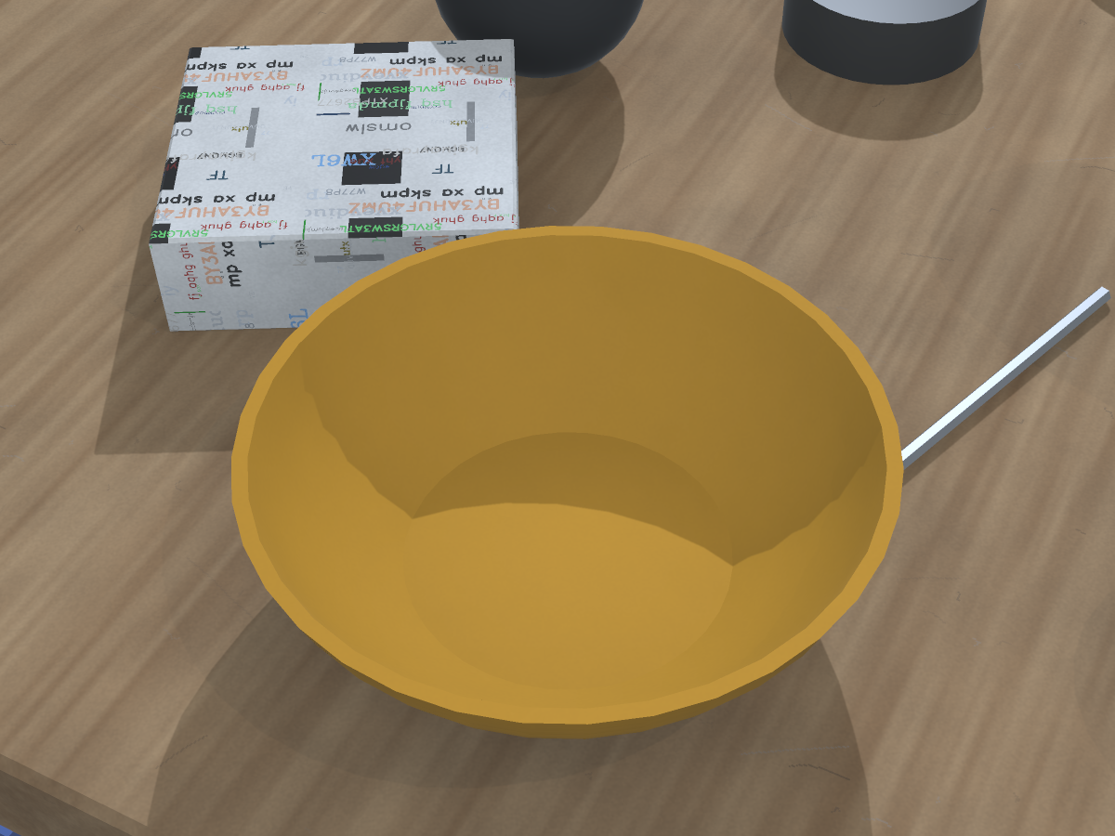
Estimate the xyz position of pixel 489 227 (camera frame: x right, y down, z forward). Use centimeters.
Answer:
(-1.5, -4.2, 37.3)

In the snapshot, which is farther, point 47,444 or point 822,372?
point 47,444

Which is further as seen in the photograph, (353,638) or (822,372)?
(822,372)

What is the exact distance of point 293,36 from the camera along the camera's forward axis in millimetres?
473

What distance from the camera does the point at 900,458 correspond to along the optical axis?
12.33 inches

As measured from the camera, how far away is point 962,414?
0.367m

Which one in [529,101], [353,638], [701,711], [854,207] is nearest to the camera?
[701,711]

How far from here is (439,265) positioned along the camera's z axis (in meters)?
0.354

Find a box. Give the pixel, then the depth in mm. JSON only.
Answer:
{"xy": [326, 171], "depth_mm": 387}

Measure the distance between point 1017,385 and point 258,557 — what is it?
6.88 inches

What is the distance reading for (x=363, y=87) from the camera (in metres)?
0.409

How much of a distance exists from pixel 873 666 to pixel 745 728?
0.029 m

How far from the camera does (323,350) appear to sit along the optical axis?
13.45 inches

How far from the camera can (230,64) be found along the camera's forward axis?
41.6 centimetres

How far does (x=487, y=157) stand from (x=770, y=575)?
0.122m

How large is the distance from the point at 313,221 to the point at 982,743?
177 millimetres

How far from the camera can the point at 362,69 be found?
1.359 ft

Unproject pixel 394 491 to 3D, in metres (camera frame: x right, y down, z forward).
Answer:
(-0.033, 0.015, 0.348)
